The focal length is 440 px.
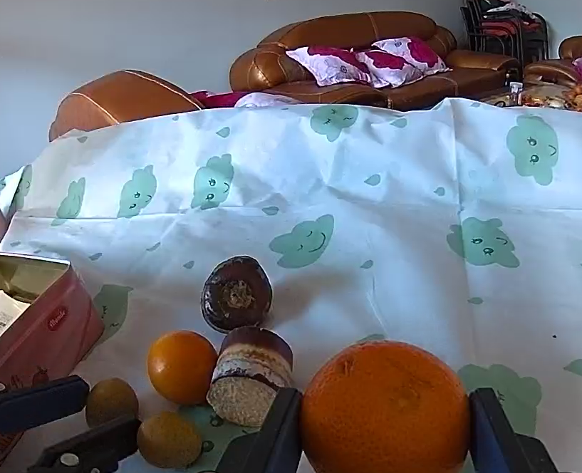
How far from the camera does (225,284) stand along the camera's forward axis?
0.767ft

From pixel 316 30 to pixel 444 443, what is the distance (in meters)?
3.009

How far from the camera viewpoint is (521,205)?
0.304 m

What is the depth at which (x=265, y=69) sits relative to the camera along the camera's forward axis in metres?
2.479

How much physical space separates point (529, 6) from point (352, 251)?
4.449 metres

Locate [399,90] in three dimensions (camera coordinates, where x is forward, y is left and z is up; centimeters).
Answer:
(240.9, -60.2, 86.5)

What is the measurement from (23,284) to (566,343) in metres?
0.373

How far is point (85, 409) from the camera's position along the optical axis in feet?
0.601

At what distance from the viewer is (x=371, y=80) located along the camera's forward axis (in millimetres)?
2448

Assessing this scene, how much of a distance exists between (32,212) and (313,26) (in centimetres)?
268.9

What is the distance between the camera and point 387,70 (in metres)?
2.546

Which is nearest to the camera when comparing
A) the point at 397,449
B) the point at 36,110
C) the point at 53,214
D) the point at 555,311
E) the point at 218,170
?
the point at 397,449

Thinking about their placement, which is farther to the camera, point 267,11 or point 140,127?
point 267,11

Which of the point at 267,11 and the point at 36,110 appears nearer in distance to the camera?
the point at 36,110

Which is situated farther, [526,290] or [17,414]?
[526,290]

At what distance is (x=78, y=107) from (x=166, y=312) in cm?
144.8

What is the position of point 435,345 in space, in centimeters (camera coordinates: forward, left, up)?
(19.2, -6.7, -5.1)

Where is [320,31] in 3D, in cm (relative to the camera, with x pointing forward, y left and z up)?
(273.5, -14.3, 138.8)

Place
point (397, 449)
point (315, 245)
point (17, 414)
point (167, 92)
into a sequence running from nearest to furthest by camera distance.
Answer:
point (397, 449), point (17, 414), point (315, 245), point (167, 92)

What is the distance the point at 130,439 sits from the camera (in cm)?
16.3

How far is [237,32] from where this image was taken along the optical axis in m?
2.639

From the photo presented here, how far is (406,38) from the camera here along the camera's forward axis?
2.926m

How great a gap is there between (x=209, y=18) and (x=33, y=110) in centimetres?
119.0
